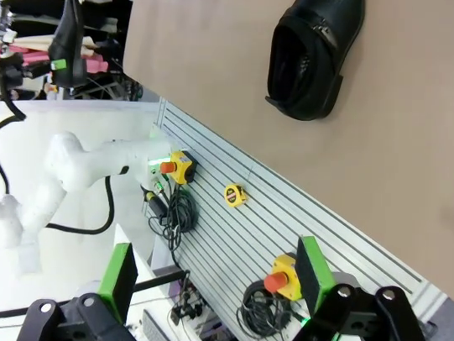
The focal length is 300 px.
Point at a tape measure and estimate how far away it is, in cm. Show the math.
Location: (233, 194)
Endpoints: (230, 185), (238, 205)
Size in pixels = √((238 - 230)² + (205 - 185)²) = 22 px
True size ≈ 5.6 cm
Distance = focal length × true size / size in pixels = 300 × 5.6 / 22 = 76.4 cm
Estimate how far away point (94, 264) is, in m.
2.177
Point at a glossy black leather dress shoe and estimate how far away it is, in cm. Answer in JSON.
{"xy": [70, 70], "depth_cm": 71.9}
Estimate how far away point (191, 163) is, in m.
0.925
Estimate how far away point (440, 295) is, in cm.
38.1
